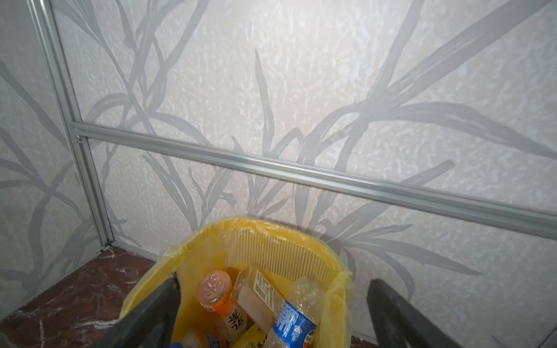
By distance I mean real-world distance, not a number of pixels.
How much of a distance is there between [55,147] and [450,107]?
94.1 centimetres

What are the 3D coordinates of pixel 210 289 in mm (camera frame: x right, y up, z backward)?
(-105, -184, -340)

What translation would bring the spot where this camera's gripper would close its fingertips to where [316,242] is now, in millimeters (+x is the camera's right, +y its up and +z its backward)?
(78, -57, -242)

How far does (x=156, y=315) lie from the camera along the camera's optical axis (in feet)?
0.247

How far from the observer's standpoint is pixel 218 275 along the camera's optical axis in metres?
0.358

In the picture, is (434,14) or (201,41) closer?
(434,14)

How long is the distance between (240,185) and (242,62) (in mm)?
257

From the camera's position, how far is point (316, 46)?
1.131 feet

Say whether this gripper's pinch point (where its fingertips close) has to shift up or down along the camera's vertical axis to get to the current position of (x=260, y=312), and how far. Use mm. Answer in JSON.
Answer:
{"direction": "down", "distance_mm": 174}

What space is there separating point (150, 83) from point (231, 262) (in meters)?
0.439

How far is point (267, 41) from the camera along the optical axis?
0.367 m

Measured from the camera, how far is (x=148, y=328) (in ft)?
0.233

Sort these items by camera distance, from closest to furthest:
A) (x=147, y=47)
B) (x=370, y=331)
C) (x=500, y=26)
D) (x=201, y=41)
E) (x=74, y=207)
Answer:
(x=500, y=26)
(x=201, y=41)
(x=147, y=47)
(x=370, y=331)
(x=74, y=207)

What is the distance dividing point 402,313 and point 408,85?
1.184ft

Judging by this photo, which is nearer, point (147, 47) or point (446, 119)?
point (446, 119)

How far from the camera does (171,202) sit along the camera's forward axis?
589 mm

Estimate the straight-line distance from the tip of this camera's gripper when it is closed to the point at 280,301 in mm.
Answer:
332

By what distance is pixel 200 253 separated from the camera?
33.8 centimetres

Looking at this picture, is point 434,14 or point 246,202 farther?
point 246,202

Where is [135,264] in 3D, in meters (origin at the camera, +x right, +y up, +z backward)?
(-0.436, -0.269, -0.631)

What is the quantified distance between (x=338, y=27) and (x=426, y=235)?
1.324 feet

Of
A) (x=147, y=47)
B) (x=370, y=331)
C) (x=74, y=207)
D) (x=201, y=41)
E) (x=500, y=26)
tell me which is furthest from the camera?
(x=74, y=207)

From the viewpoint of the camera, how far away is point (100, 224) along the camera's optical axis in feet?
2.260

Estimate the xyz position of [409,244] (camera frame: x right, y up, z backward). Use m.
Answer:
(0.291, -0.135, -0.410)

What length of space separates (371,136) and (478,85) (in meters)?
0.156

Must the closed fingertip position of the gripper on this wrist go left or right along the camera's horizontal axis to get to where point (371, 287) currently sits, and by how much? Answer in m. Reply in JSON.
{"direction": "right", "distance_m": 0.048}

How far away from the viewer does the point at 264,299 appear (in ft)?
1.121
